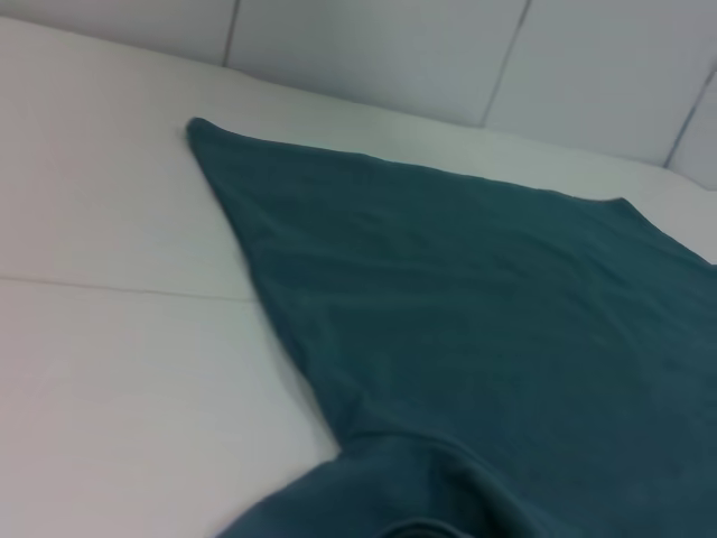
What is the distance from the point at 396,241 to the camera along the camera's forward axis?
524mm

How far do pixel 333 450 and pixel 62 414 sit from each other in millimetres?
110

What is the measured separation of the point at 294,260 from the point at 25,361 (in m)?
0.19

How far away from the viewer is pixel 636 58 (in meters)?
1.06

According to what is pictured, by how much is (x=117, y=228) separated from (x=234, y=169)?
0.16 meters

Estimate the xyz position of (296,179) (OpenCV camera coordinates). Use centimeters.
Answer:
(-4.7, -8.0, 58.0)

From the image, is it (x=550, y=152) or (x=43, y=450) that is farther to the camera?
(x=550, y=152)

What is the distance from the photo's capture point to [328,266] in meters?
0.45

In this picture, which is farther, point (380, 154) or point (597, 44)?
point (597, 44)

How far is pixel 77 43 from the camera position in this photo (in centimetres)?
78.2

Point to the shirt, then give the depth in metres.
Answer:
[482,324], 0.439 metres

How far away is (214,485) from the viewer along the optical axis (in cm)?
25.6

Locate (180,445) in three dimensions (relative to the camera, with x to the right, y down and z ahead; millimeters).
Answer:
(-67, 68, 270)

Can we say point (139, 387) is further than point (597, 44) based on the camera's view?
No

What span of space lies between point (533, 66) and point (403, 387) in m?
0.79

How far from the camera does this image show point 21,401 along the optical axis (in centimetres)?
26.6

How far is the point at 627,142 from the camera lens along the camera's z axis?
1.14 m

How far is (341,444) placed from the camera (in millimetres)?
297
